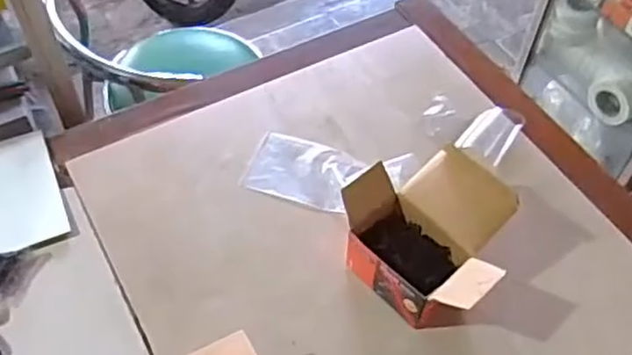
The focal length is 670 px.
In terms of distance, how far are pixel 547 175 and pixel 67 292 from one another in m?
0.644

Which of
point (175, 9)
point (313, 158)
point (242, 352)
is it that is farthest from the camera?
point (175, 9)

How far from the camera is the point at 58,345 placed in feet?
2.522

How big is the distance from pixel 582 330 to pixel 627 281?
9.2cm

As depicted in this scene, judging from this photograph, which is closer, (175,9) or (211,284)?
(211,284)

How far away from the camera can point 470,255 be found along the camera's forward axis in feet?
2.524

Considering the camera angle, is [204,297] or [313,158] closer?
[204,297]

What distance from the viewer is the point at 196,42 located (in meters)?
1.537

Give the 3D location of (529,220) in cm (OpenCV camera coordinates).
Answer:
(27.2, 5.5, 84.9)

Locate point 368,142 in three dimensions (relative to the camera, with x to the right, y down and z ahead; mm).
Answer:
(77, -51, 983)

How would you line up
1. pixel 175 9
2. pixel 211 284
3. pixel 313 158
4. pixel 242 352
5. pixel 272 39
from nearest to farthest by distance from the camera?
pixel 242 352, pixel 211 284, pixel 313 158, pixel 272 39, pixel 175 9

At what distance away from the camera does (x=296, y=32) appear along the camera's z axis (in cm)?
217.5

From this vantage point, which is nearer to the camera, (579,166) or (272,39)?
(579,166)

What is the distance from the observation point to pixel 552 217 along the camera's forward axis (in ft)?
2.824

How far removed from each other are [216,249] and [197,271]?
39 millimetres

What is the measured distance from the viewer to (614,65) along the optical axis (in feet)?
4.747

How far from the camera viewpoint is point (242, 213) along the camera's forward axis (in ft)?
2.943

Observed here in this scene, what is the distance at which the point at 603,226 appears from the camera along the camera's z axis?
871 millimetres

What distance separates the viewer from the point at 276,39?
7.032 feet

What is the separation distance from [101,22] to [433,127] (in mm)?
1999

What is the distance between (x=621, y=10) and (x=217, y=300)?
1015 mm

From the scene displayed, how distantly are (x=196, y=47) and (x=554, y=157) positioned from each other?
0.882m

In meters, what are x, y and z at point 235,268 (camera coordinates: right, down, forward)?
(-0.103, 0.117, 0.858)
